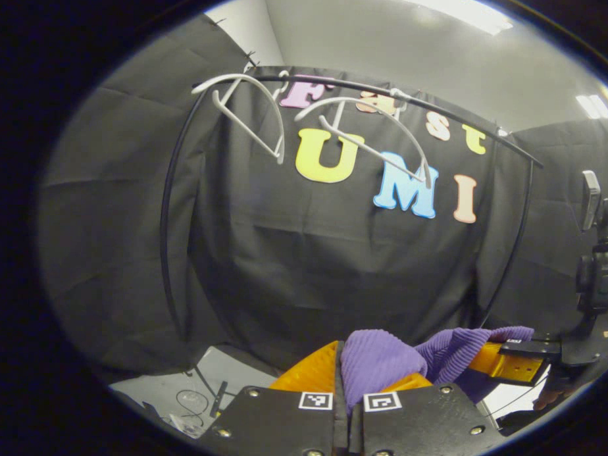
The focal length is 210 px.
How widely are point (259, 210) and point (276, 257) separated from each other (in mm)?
256

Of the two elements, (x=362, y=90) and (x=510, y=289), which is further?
(x=510, y=289)

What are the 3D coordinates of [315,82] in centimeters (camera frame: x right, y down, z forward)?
(0.5, -34.9, 34.6)

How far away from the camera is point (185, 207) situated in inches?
39.33

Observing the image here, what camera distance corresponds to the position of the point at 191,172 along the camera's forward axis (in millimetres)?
993

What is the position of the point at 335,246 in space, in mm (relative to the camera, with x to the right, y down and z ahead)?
(137, 91, 900)

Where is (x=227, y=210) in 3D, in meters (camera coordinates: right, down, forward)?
(-0.386, -0.100, 1.001)

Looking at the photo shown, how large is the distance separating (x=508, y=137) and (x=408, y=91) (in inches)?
32.42

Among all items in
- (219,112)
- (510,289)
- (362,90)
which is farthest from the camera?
(219,112)

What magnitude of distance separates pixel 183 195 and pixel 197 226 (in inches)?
8.09

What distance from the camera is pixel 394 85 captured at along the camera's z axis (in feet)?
3.21

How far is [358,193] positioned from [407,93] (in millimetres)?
906

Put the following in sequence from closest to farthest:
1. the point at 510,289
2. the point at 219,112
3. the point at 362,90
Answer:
the point at 362,90 < the point at 510,289 < the point at 219,112

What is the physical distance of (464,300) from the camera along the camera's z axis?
78.6 cm

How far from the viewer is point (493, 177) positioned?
0.79m

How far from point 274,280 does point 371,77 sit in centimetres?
149.3

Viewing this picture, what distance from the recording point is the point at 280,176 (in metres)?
0.97

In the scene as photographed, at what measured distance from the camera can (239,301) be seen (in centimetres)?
97.2

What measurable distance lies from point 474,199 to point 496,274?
0.47 meters

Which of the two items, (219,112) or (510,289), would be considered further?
(219,112)

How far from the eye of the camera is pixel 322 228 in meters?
0.92

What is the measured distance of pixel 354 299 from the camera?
87.5cm
